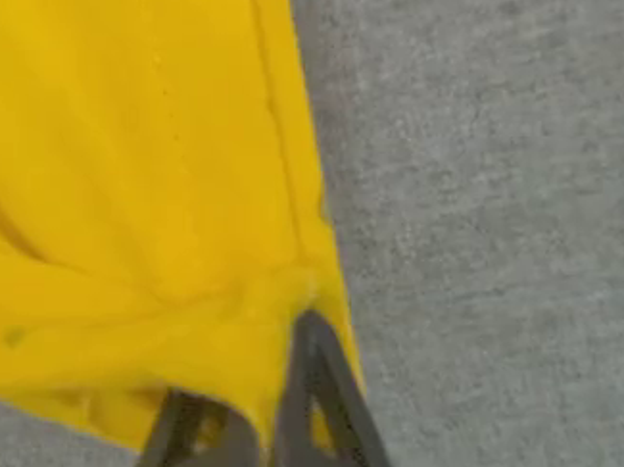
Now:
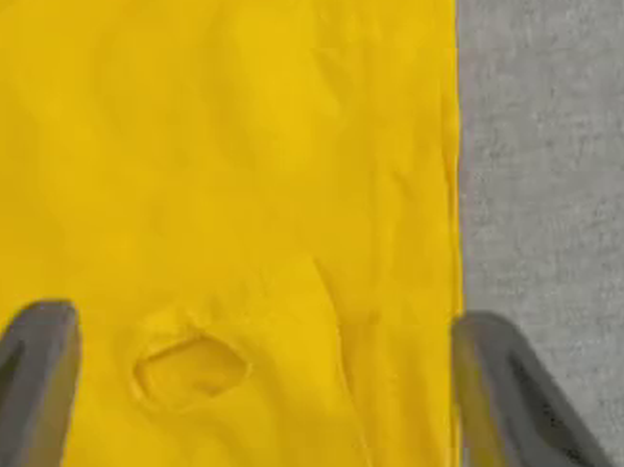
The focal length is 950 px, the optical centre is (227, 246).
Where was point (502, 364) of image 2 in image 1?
on the gripper
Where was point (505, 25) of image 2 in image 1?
out of view
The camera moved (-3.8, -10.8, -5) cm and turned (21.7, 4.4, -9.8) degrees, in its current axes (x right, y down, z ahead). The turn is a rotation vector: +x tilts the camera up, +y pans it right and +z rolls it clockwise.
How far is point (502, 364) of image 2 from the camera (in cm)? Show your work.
In image 1: it moves with the camera, so can't triangulate
Depth ≈ 9.8 cm
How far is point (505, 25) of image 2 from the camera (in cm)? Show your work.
In image 1: out of view, so can't triangulate
Depth ≈ 21.1 cm
